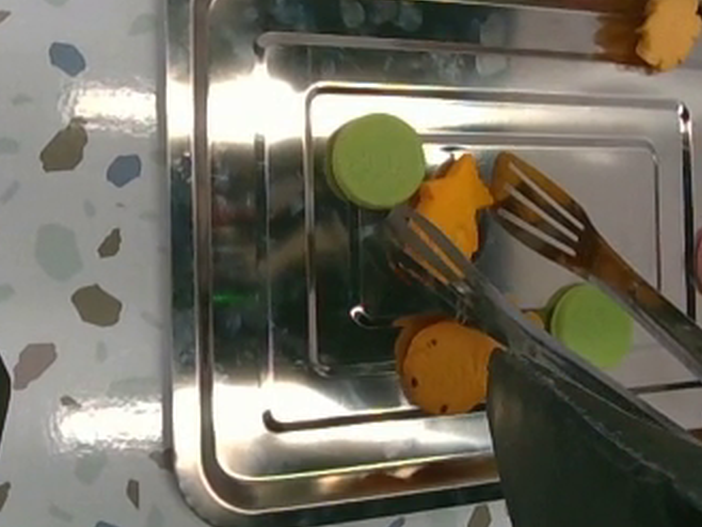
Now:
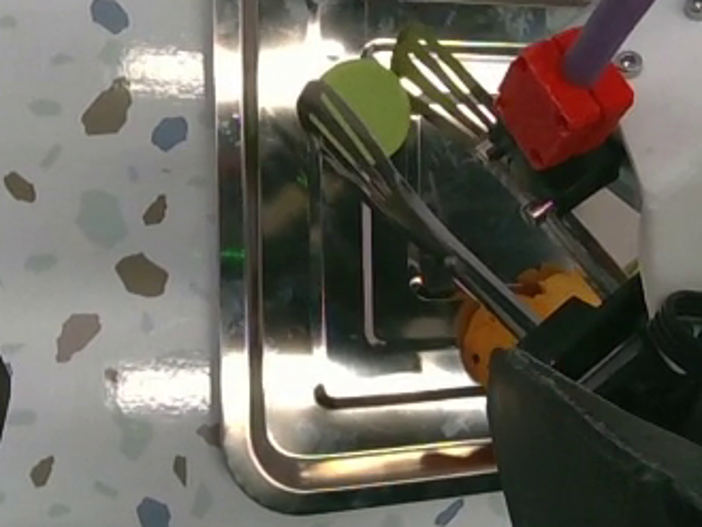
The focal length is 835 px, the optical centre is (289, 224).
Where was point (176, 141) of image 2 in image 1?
[129, 178]
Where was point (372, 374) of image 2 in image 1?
[317, 398]
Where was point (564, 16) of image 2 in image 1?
[493, 62]
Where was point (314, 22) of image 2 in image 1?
[261, 66]
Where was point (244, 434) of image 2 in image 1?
[195, 457]
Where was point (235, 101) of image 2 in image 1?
[186, 139]
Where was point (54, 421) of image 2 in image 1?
[10, 448]
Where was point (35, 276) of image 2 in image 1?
out of view
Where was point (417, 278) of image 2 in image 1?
[358, 307]
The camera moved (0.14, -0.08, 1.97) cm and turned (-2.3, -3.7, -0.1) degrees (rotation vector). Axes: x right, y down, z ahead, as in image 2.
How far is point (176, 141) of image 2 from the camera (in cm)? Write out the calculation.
Same point in image 1: (129, 178)
Lens distortion: small
Corrected for the turn = (129, 178) rotated by (2.3, 3.7, 0.1) degrees = (184, 145)
Disparity in x = 184 − 176 = 8 px, too small to triangulate
Depth by eye ≈ 33.1 cm
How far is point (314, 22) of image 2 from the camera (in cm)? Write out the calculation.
Same point in image 1: (261, 66)
Lens distortion: small
Corrected for the turn = (261, 66) rotated by (2.3, 3.7, 0.1) degrees = (315, 31)
Disparity in y = 31 − 22 = 9 px, too small to triangulate
Depth by eye ≈ 34.5 cm
